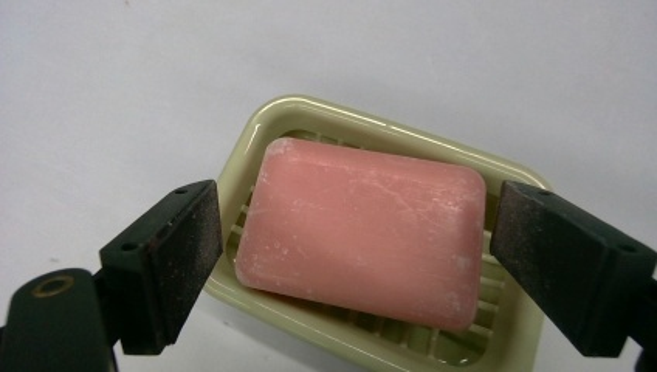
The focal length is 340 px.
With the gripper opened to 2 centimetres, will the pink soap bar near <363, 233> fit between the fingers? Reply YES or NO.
NO.
